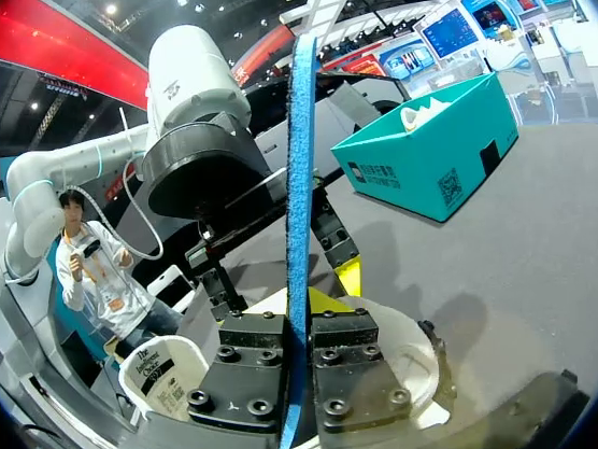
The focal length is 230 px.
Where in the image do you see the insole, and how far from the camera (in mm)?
(299, 173), 78 mm

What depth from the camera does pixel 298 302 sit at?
88 mm

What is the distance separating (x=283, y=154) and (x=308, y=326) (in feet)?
8.087

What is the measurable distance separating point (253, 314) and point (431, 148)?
0.937 feet

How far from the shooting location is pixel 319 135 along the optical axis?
7.967 ft

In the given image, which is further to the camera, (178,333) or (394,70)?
(394,70)

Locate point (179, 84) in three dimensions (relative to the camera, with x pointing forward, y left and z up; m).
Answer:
(0.158, 0.110, 0.125)

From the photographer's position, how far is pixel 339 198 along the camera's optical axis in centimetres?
66.8

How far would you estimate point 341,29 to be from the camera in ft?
17.302

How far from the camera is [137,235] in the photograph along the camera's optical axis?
90.22 inches

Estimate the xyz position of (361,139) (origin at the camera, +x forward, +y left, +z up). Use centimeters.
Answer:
(59.3, -17.8, 23.7)

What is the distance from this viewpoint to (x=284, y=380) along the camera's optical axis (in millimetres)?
63

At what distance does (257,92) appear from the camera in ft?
7.497

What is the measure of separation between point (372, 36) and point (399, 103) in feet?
18.657

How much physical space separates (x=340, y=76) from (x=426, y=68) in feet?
16.237

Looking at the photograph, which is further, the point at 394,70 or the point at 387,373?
the point at 394,70

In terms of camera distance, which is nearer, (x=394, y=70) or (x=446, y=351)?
(x=446, y=351)

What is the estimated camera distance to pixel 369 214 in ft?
1.518
